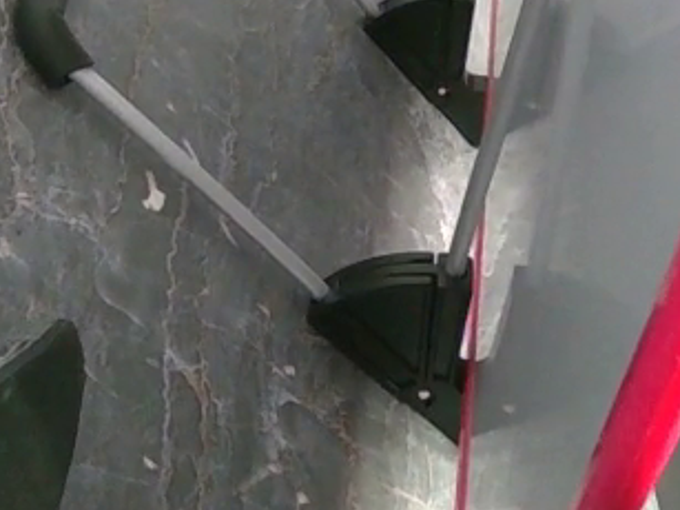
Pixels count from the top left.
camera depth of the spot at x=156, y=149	22.0 centimeters
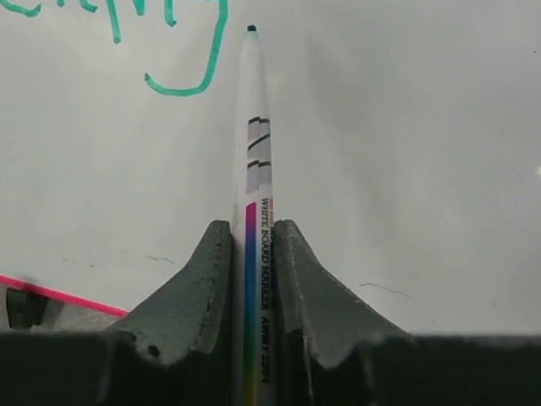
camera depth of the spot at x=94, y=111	25.6 centimeters
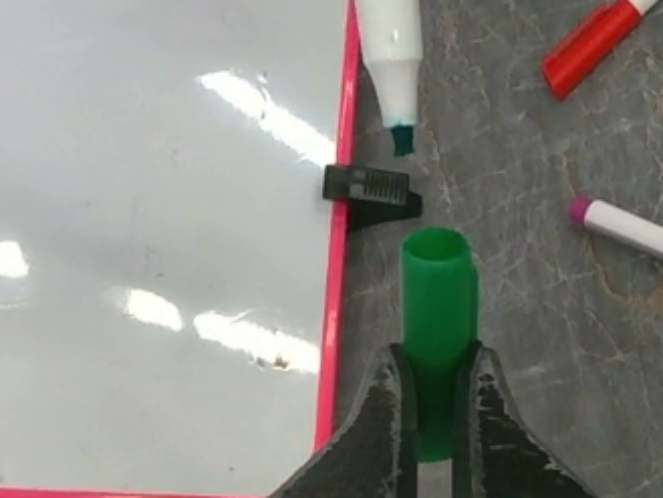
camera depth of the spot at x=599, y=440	27.4 centimeters
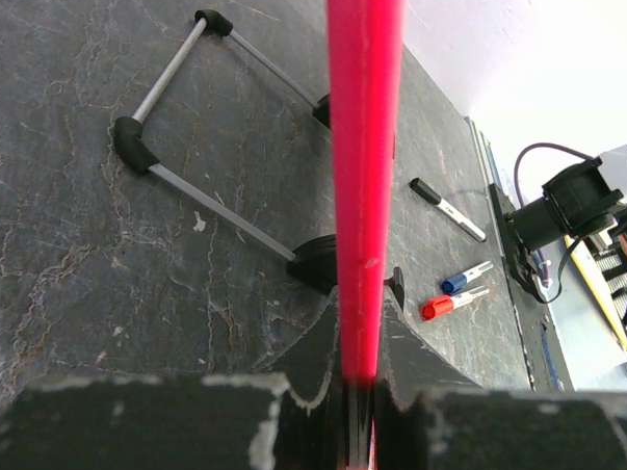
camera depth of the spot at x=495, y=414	3.2 centimeters
